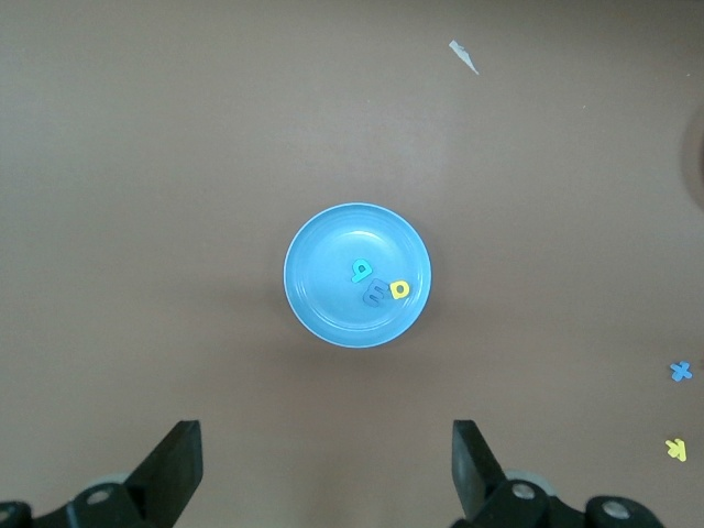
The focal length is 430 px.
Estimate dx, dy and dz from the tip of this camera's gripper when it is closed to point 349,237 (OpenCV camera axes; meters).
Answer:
(0.002, -0.105, 0.417)

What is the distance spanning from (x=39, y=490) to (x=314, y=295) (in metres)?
0.520

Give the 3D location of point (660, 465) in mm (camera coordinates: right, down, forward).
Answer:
(454, 293, 629)

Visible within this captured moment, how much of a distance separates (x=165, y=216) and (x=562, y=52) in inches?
22.44

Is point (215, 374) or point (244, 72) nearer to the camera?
point (244, 72)

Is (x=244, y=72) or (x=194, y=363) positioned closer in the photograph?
(x=244, y=72)

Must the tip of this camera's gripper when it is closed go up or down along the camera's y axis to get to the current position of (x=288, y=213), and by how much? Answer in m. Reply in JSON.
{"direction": "up", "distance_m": 0.137}

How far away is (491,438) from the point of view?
625 mm

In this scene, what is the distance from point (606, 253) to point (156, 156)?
62.9 cm

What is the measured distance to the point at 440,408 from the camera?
24.38 inches

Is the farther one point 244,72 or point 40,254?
point 40,254

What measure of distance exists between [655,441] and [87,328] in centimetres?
84.5

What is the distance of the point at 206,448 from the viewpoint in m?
0.632

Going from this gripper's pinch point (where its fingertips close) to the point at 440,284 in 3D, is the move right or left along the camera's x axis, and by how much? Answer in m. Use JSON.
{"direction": "right", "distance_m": 0.129}

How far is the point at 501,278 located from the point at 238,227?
0.370 meters

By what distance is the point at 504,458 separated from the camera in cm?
62.9

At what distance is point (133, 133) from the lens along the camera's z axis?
569mm

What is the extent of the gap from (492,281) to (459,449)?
1.573 ft

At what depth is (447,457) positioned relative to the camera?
630 millimetres

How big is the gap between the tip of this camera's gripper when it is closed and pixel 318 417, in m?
0.486

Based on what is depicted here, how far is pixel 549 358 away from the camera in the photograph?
1.993ft

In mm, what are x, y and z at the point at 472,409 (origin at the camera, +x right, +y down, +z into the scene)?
(170, 205, 619)

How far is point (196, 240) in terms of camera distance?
589 millimetres

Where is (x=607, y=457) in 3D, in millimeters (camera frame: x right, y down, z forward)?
(375, 280, 628)

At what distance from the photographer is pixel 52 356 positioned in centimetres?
61.5
